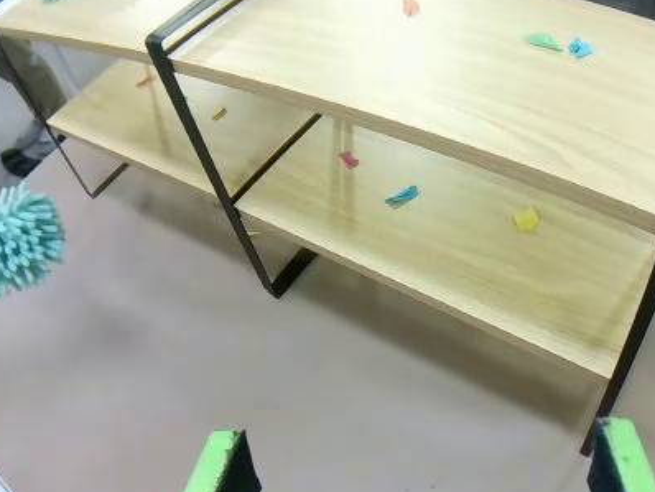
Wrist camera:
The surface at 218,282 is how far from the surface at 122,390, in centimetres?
18.3 centimeters.
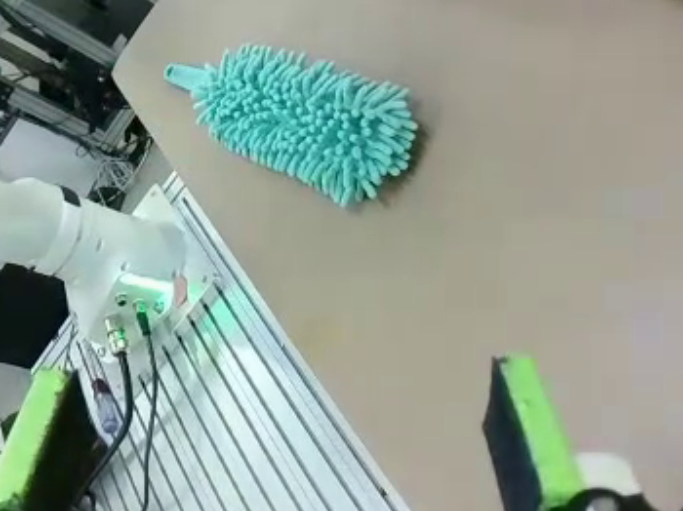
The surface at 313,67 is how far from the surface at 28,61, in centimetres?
189.5 centimeters.
